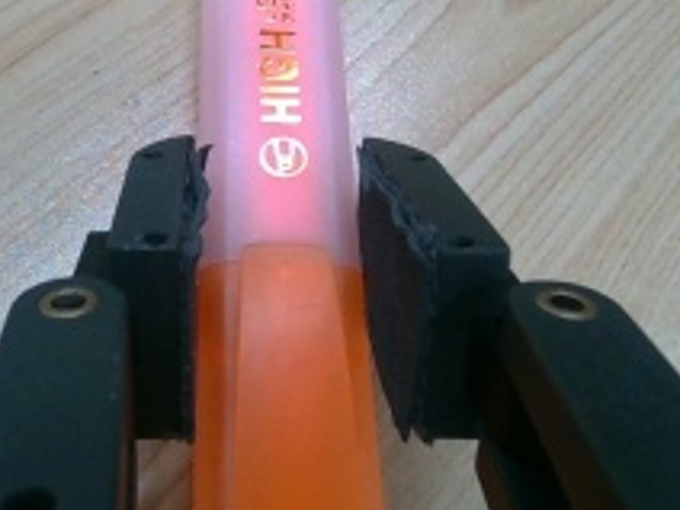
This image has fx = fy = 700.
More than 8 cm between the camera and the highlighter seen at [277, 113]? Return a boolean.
true

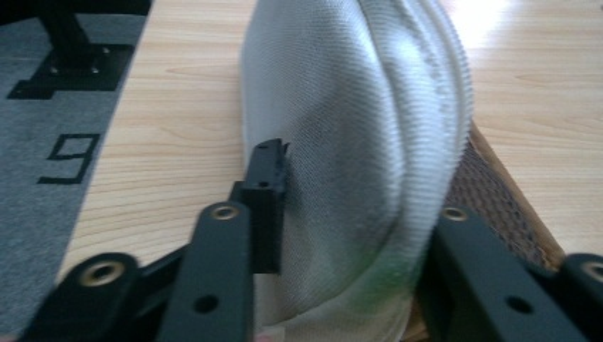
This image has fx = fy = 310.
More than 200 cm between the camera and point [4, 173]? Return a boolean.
false

